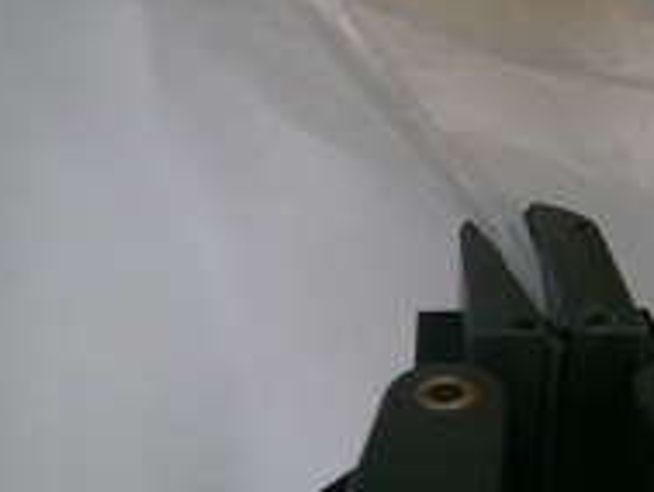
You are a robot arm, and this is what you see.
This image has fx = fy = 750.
Input: i need the depth for the point at [489, 29]
Round it.
Output: 22 centimeters
Input: i need the depth for the point at [129, 192]
Round it.
Output: 19 centimeters
Input: i need the depth for the point at [243, 119]
Round it.
Output: 20 centimeters
Input: i need the depth for the point at [503, 434]
Round it.
Output: 7 centimeters
Input: i need the depth for the point at [150, 455]
Round it.
Output: 17 centimeters
